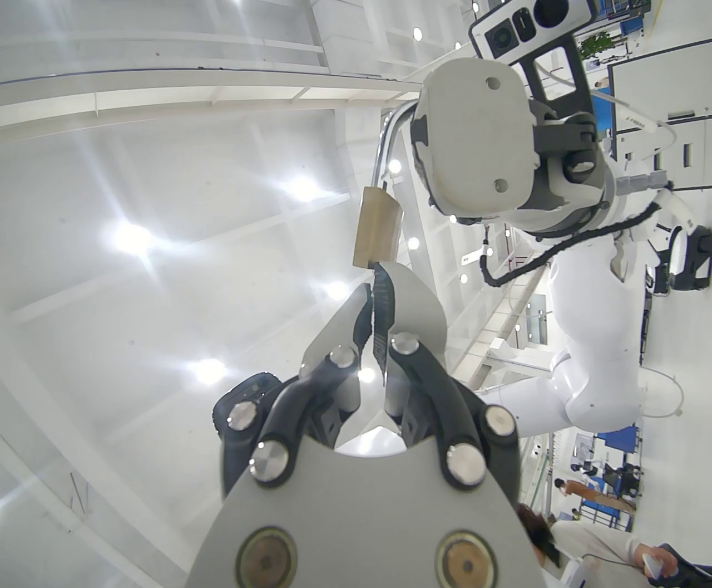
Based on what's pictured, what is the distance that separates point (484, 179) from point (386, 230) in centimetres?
6.1

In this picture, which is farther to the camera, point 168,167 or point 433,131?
point 168,167

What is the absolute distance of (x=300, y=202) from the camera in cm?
313.7

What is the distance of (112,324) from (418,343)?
2.884 metres

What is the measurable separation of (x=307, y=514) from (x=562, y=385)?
0.476 m

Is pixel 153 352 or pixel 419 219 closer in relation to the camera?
pixel 153 352

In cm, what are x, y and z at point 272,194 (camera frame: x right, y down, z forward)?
(-99.6, -94.0, 290.0)

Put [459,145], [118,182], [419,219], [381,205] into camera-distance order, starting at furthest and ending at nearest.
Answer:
[419,219]
[118,182]
[381,205]
[459,145]

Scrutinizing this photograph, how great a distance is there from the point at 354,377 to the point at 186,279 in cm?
281.0

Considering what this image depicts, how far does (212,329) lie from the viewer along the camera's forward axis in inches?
100.43

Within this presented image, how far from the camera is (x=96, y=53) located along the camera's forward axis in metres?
1.746

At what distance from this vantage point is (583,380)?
0.352m

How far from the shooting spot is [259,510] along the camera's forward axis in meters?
0.056

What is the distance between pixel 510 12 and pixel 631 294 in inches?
10.89

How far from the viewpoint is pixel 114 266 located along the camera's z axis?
2.024m

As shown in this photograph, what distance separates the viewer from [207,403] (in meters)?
2.550

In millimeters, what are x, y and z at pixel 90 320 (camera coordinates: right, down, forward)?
(-2189, 332, 1933)

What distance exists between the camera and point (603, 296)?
262 millimetres

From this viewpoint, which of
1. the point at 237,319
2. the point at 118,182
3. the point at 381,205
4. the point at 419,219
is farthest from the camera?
the point at 419,219

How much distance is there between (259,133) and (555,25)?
3211 mm

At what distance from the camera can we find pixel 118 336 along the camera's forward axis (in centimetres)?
206.5

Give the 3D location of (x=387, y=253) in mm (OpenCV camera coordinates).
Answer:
(15, -16, 158)

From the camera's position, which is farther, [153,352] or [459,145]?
[153,352]
